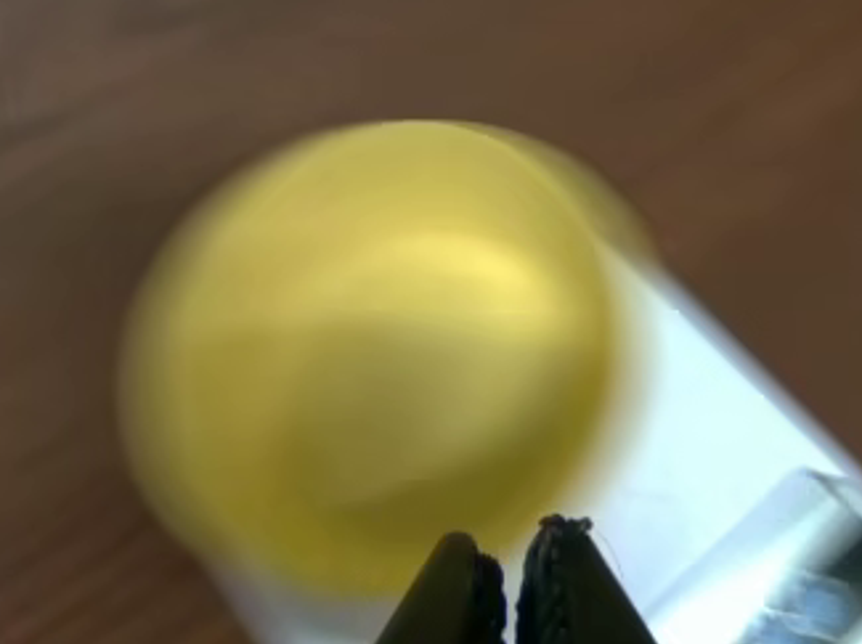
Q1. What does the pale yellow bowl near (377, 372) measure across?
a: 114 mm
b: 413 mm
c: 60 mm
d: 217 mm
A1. a

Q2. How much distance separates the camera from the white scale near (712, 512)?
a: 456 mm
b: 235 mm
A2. b

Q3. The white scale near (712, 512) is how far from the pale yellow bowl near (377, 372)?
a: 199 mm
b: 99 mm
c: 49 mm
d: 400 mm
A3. b

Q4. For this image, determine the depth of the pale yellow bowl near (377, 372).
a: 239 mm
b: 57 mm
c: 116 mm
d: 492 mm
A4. a

